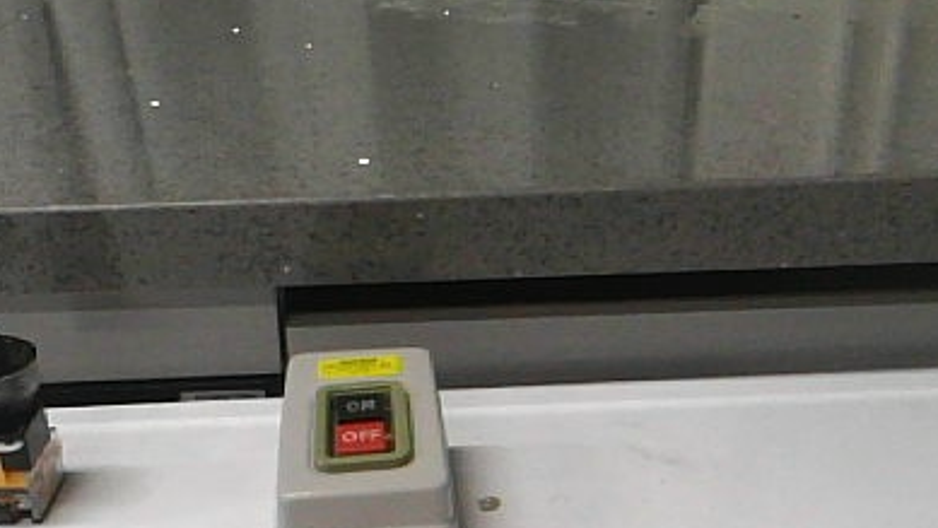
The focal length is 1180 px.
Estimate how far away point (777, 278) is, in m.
0.53
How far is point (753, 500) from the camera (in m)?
0.45
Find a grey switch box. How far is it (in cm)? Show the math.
Position in the image: (362, 509)
Endpoints: (276, 486), (451, 473)
Size in pixels = sqrt((451 - 276)^2 + (486 - 473)^2) = 175 px
True size: about 5.7 cm
Depth = focal length * true size / size in pixels = 1180 * 5.7 / 175 = 38.4 cm
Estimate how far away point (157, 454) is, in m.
0.50
